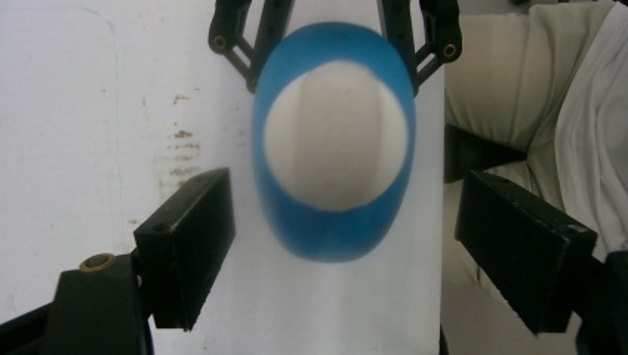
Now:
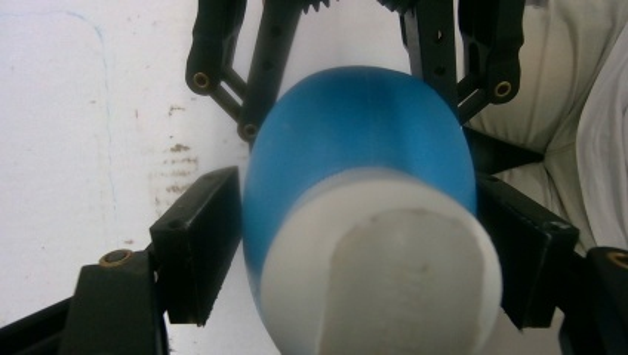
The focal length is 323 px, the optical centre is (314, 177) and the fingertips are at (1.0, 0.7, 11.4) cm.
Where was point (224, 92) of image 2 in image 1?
[235, 56]
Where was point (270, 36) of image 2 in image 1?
[273, 7]
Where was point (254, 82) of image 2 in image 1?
[259, 45]
